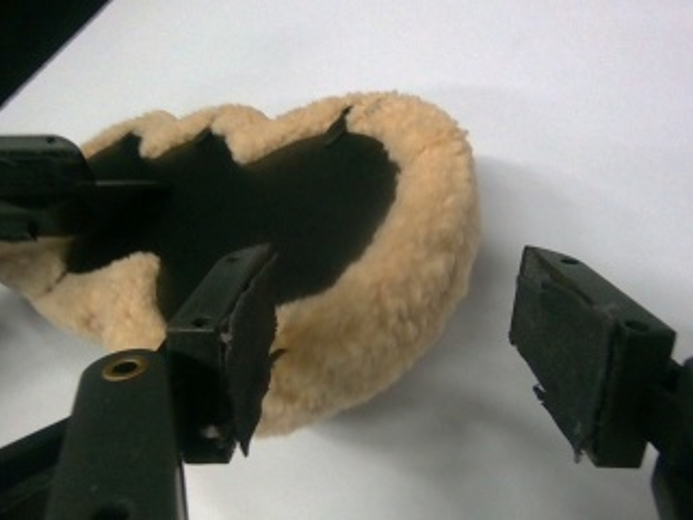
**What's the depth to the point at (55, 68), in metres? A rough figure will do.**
0.49 m.

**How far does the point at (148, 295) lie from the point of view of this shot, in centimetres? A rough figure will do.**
16 cm.

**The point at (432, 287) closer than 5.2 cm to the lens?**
No.

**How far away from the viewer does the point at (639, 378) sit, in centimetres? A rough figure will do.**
7 cm.

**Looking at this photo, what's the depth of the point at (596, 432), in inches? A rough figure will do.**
3 in.

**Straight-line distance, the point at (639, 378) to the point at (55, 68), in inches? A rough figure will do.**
23 in.

